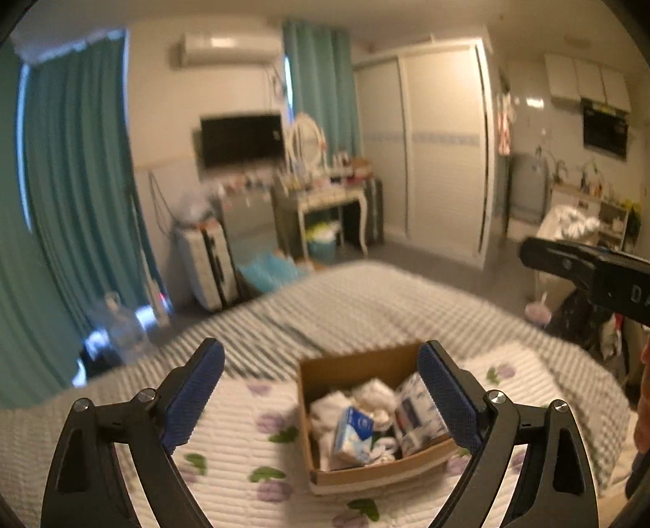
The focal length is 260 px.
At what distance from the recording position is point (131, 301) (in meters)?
1.666

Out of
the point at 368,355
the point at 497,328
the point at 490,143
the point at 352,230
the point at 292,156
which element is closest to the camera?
the point at 368,355

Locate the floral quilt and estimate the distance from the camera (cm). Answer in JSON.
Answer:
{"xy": [237, 464], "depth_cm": 28.3}

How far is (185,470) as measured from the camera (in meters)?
0.255

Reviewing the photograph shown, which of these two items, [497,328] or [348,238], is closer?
[497,328]

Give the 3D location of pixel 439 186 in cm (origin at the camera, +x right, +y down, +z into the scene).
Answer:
(106.2, -71.8, 216.8)

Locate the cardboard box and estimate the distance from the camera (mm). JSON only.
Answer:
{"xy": [366, 472], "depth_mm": 212}

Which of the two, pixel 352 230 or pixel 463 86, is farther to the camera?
pixel 352 230

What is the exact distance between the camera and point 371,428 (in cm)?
29.8

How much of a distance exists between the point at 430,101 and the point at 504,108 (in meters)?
0.744

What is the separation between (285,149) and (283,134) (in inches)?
5.65

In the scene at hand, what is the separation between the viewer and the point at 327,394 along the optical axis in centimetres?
39.1

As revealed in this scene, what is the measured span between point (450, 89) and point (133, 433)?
2507 millimetres

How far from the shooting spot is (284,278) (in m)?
1.540

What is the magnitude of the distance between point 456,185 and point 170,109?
2449 millimetres

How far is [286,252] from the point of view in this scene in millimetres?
2200

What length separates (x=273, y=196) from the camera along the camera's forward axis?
7.026 feet

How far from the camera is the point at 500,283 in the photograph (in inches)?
72.48

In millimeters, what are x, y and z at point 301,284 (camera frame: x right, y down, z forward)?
(-67, 58, 743)
